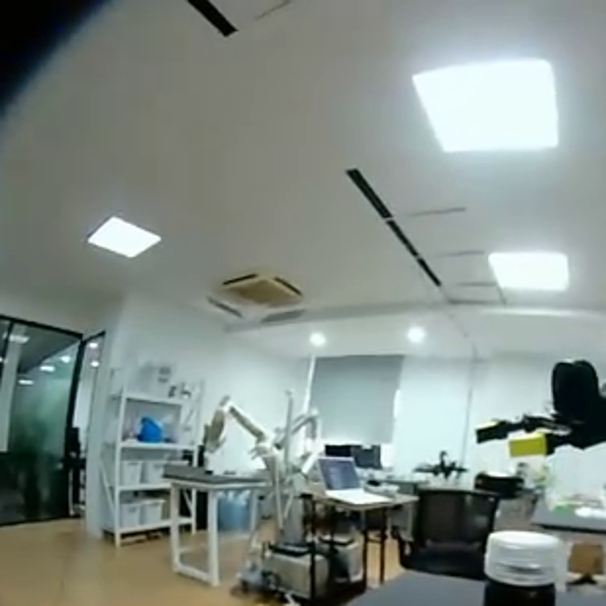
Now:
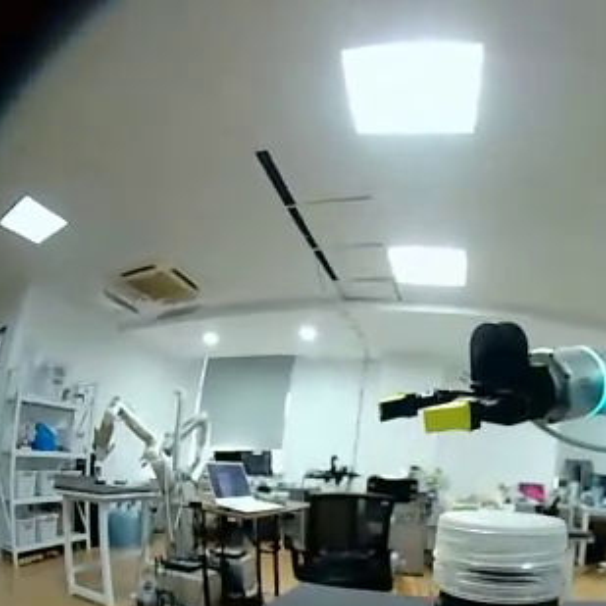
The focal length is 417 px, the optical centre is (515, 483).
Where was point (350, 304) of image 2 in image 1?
[455, 308]
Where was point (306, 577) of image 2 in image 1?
[412, 565]
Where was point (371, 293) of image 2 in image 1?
[476, 296]
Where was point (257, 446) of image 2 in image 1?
[367, 440]
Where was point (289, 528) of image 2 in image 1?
[397, 519]
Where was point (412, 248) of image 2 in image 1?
[513, 254]
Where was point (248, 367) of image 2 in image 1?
[356, 366]
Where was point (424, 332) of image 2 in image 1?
[530, 333]
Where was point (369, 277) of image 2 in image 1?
[473, 282]
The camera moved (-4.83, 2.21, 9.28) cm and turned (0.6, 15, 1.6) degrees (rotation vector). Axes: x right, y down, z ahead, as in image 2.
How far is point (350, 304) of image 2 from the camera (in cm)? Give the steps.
Match in image 1: (455, 308)
Lens distortion: too large to triangulate
Depth ≈ 324.5 cm
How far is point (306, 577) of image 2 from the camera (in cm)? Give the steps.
Match in image 1: (412, 565)
Lens distortion: too large to triangulate
Depth ≈ 180.8 cm
